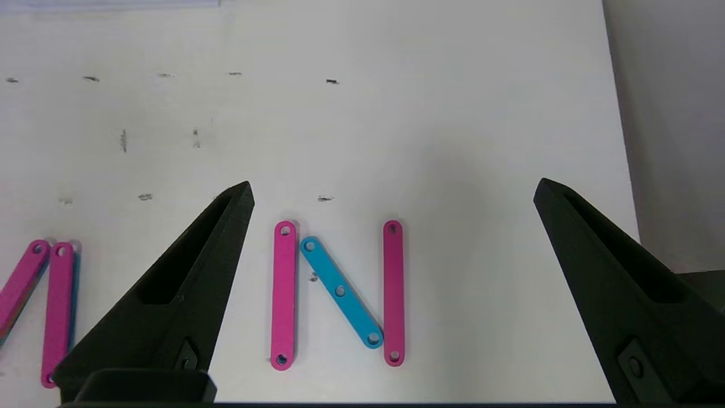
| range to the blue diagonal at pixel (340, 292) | 33.6 cm |
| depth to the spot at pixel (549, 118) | 36.8 cm |
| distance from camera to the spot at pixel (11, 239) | 36.4 cm |
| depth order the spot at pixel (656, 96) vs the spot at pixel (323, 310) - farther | The spot at pixel (656, 96) |
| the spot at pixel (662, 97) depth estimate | 41.3 cm |
